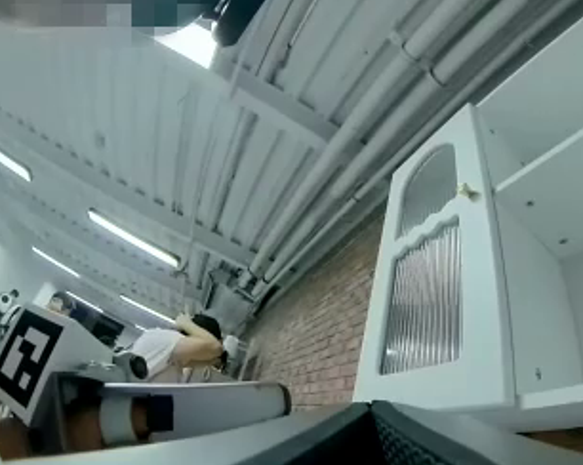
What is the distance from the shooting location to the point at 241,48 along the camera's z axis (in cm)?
166.2

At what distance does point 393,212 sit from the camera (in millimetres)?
671

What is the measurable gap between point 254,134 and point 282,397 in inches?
85.19

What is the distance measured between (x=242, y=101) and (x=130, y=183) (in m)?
2.04

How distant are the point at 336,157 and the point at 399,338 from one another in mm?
1279

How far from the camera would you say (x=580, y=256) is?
14.31 inches

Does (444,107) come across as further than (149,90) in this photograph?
No

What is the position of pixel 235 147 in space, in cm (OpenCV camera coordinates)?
(-44.5, -65.1, 228.5)

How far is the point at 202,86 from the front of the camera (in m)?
1.97

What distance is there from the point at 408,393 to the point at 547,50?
70.8 centimetres

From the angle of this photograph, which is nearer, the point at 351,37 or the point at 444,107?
the point at 444,107

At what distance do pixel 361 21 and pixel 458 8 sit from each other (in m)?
0.62

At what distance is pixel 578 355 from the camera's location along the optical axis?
28.3 cm

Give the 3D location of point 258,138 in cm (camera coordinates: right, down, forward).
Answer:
(-25.8, -68.8, 215.3)

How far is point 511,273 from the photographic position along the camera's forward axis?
29.1 centimetres

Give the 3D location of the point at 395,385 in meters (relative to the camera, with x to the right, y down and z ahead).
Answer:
(0.138, 0.218, 0.352)

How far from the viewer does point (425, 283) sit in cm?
43.0

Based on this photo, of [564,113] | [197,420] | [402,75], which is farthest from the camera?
[402,75]

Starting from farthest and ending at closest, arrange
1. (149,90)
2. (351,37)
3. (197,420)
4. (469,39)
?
(149,90) → (351,37) → (469,39) → (197,420)

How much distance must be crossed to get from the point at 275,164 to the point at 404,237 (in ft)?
6.09

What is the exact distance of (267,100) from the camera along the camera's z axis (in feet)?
5.58

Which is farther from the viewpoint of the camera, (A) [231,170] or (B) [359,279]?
(A) [231,170]

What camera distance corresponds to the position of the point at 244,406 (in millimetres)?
140
